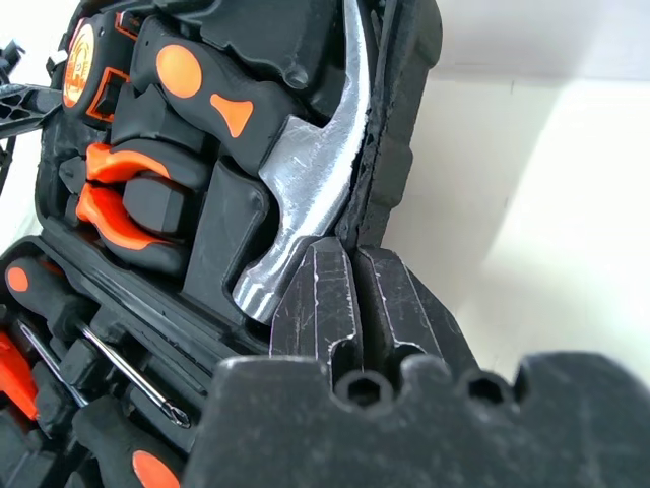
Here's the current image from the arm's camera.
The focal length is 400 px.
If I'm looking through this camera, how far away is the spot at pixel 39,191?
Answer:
23.9 cm.
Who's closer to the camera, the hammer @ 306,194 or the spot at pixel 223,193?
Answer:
The hammer @ 306,194.
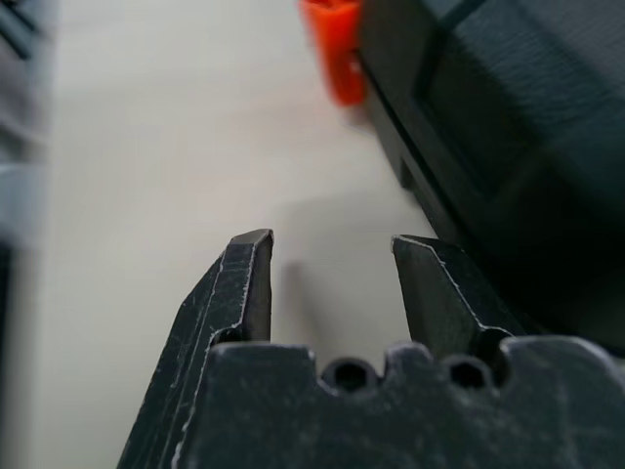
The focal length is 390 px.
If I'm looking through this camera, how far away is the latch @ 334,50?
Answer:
11.5 cm.
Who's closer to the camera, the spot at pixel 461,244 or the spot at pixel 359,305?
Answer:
The spot at pixel 461,244.
